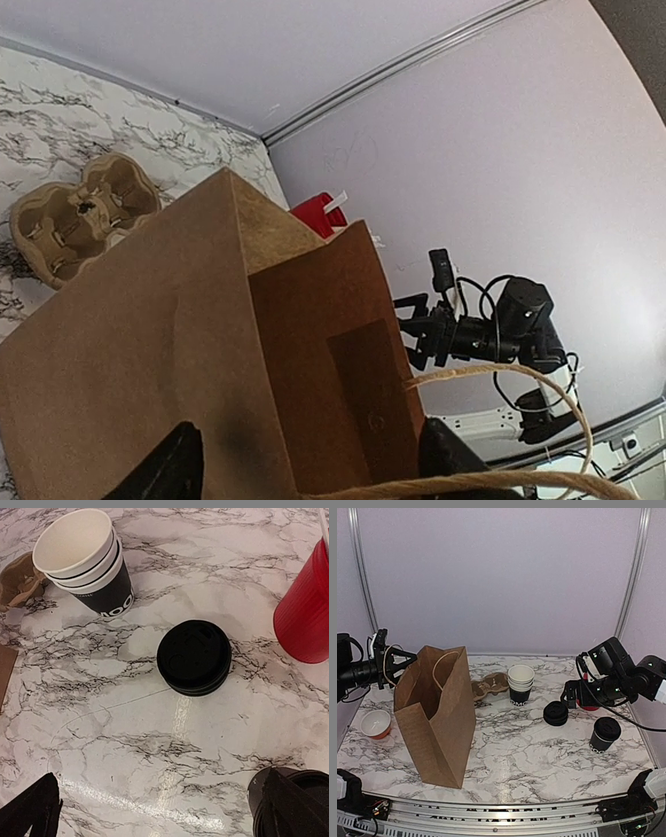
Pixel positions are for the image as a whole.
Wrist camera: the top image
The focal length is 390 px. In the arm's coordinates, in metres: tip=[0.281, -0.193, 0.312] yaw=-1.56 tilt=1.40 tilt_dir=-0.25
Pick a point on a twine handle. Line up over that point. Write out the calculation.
Twine handle: pixel (471, 485)
Going straight down, the gripper lands at: (241, 452)
Offset right in the image ~ -0.004 m
Offset up in the image ~ -0.021 m
Image right, in the arm's axes = (cos(yaw), sin(yaw)) = (cos(-1.56), sin(-1.56)) = (0.011, -1.000)
Image up, in the arm's axes = (-sin(yaw), cos(yaw)) = (1.000, 0.011)
Move = offset right * image right + offset up * image up = -0.004 * (0.011, -1.000) + (-0.021) * (1.000, 0.011) = (-0.021, 0.004) m
New position = tip + move = (0.281, -0.193) + (-0.021, 0.004) = (0.260, -0.189) m
Length of the move = sqrt((-0.021)**2 + 0.004**2) = 0.021 m
Lined up before moving (within 0.02 m)? 0.021 >= 0.02, so no
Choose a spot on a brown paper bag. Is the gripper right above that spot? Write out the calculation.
Brown paper bag: pixel (161, 369)
Going straight down, the gripper lands at: (241, 452)
Offset right in the image ~ -0.016 m
Offset up in the image ~ 0.028 m
Image right, in the arm's axes = (cos(yaw), sin(yaw)) = (cos(-1.56), sin(-1.56)) = (0.011, -1.000)
Image up, in the arm's axes = (-sin(yaw), cos(yaw)) = (1.000, 0.011)
Move = offset right * image right + offset up * image up = -0.016 * (0.011, -1.000) + 0.028 * (1.000, 0.011) = (0.028, 0.016) m
New position = tip + move = (0.281, -0.193) + (0.028, 0.016) = (0.309, -0.177) m
Length of the move = sqrt(0.028**2 + 0.016**2) = 0.032 m
Lined up (within 0.02 m)? 0.032 >= 0.02, so no
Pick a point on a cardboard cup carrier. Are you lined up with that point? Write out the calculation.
Cardboard cup carrier: pixel (82, 215)
Going straight down, the gripper lands at: (241, 452)
Offset right in the image ~ -0.031 m
Offset up in the image ~ 0.251 m
Image right, in the arm's axes = (cos(yaw), sin(yaw)) = (cos(-1.56), sin(-1.56)) = (0.011, -1.000)
Image up, in the arm's axes = (-sin(yaw), cos(yaw)) = (1.000, 0.011)
Move = offset right * image right + offset up * image up = -0.031 * (0.011, -1.000) + 0.251 * (1.000, 0.011) = (0.251, 0.034) m
New position = tip + move = (0.281, -0.193) + (0.251, 0.034) = (0.532, -0.159) m
Length of the move = sqrt(0.251**2 + 0.034**2) = 0.253 m
Lined up (within 0.02 m)? 0.253 >= 0.02, so no
